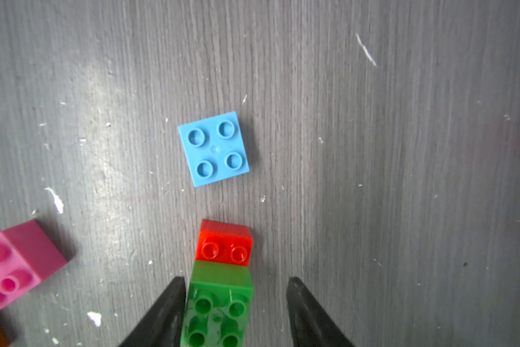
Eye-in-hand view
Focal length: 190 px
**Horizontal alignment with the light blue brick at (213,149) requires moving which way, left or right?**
left

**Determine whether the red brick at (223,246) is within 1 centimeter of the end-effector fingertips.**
no

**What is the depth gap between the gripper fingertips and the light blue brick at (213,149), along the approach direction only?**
0.037 meters

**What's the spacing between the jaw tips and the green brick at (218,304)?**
0.014 meters

